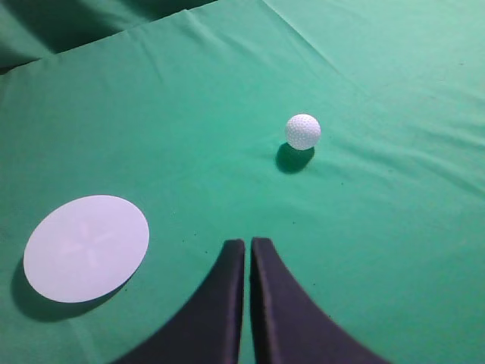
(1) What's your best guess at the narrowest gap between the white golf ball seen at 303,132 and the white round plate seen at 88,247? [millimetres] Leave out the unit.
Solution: 173
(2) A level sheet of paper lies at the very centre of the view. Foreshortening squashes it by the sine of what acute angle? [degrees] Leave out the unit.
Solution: 51
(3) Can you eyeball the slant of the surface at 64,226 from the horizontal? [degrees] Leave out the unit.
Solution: 7
